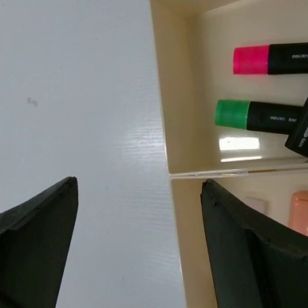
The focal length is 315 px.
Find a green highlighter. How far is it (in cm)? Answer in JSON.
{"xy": [263, 115], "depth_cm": 28.3}
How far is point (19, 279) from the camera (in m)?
0.08
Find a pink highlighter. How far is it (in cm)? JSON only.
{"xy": [283, 59], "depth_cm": 27.2}
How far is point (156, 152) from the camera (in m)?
0.37
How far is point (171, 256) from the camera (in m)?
0.36
